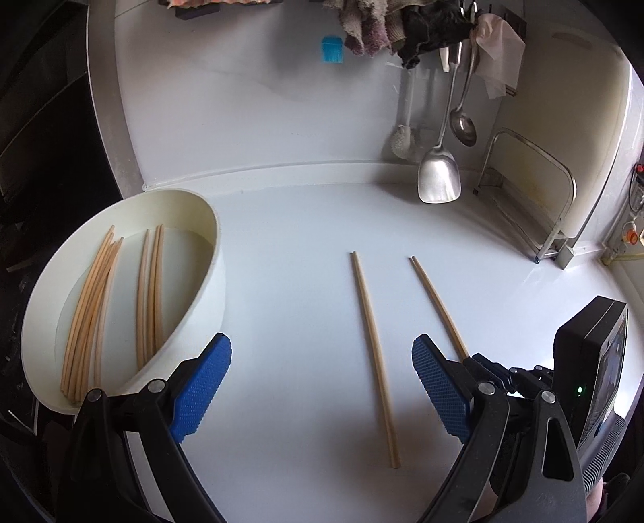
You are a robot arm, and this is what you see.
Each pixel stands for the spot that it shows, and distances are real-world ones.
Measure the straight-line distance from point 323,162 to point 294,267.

0.222 m

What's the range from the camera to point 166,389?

0.065 m

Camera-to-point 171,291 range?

0.226 m

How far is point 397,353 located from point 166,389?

0.198 m

